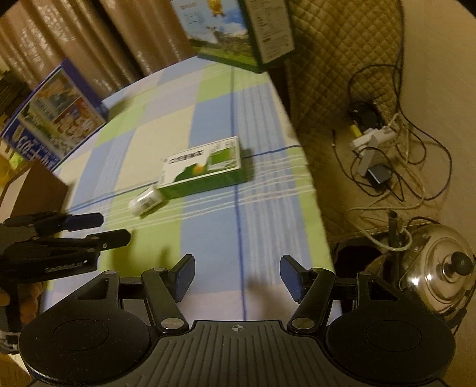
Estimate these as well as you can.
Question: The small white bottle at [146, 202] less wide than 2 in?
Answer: Yes.

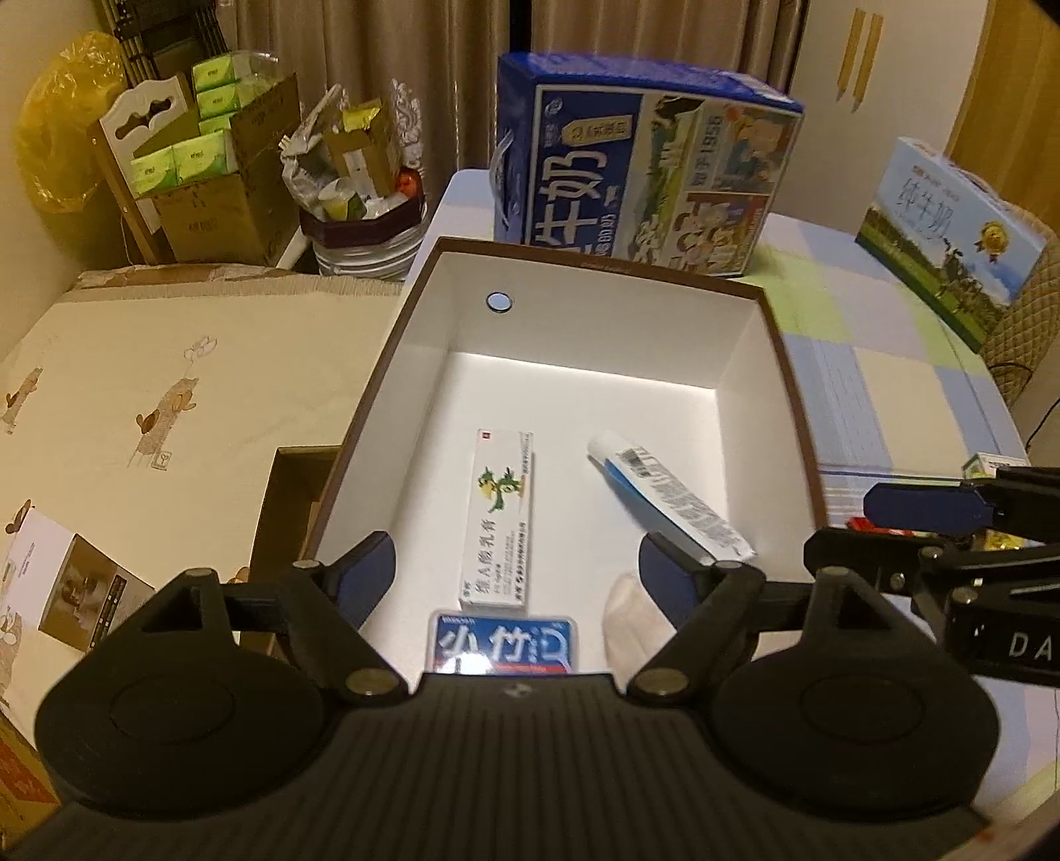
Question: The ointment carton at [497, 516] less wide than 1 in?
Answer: No.

